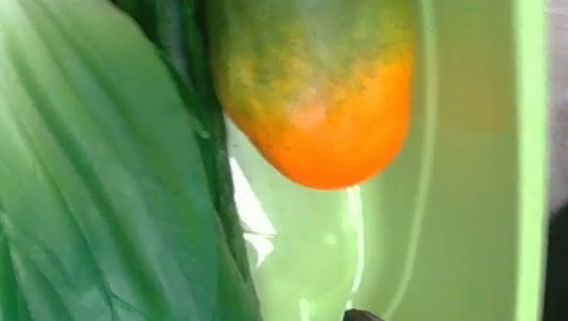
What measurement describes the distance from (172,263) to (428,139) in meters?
0.11

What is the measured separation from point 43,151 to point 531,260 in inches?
6.06

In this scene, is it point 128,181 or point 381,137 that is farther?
point 381,137

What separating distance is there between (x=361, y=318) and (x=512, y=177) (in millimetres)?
100

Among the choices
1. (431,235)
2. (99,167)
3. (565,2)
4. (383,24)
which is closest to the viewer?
(99,167)

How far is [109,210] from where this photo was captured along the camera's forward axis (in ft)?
0.58

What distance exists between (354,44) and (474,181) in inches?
2.59

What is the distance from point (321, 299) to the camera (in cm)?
30.2

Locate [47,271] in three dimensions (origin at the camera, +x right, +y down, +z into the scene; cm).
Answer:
(-6.4, 3.0, 17.5)

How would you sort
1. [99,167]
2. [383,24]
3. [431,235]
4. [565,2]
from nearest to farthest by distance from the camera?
[99,167], [383,24], [431,235], [565,2]

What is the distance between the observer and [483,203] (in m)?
0.23

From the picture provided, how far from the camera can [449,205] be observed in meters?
0.25

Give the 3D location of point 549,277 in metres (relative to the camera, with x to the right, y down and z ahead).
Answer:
(0.111, 0.050, 0.303)

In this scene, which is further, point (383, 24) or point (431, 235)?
point (431, 235)

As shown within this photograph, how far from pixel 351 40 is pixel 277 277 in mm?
123

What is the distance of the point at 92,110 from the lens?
17.1cm

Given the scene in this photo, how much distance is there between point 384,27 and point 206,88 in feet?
0.19

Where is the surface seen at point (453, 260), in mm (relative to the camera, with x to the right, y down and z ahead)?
(61, 37, 258)

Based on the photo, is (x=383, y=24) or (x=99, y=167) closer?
(x=99, y=167)

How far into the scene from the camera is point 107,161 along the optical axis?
0.570 ft

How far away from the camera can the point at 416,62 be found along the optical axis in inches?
9.44

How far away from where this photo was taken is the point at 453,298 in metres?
0.26

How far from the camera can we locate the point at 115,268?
178mm
